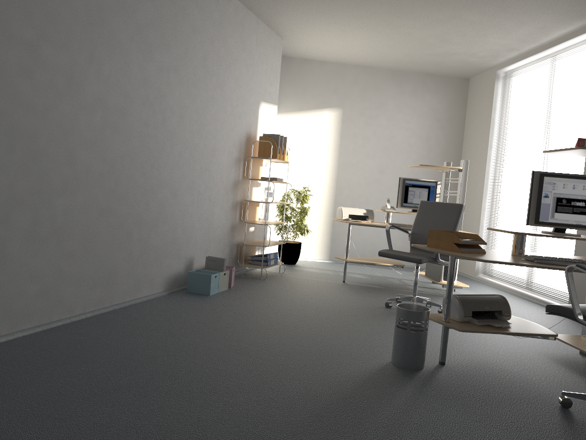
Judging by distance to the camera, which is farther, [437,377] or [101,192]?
[101,192]

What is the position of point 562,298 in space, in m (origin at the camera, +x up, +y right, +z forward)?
(-0.84, 2.89, 5.44)

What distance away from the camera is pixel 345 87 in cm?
761

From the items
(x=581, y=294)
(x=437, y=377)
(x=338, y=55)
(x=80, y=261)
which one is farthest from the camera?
(x=338, y=55)

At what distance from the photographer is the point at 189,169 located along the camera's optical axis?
482 cm

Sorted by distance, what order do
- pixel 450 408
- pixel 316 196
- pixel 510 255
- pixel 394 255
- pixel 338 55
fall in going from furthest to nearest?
pixel 316 196
pixel 338 55
pixel 394 255
pixel 510 255
pixel 450 408

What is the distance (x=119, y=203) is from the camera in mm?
3914

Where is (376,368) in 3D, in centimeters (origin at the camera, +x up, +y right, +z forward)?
(-90, 51, 309)

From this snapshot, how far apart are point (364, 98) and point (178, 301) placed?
464 centimetres

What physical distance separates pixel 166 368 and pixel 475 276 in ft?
18.0

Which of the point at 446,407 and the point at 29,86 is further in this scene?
the point at 29,86

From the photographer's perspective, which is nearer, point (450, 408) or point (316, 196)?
point (450, 408)

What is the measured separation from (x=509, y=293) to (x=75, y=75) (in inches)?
211

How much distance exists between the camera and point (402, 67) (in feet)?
24.8

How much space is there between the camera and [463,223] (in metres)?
7.70

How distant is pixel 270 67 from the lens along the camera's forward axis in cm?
638

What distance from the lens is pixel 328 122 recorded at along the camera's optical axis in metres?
7.62

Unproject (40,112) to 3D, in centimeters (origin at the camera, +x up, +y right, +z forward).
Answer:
(67, -155, 313)

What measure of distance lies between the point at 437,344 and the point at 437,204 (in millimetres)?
1730

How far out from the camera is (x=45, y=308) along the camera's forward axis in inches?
131

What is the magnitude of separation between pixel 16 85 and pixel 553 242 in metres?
5.36

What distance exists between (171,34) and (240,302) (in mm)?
2395

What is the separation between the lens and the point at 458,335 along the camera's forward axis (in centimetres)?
404
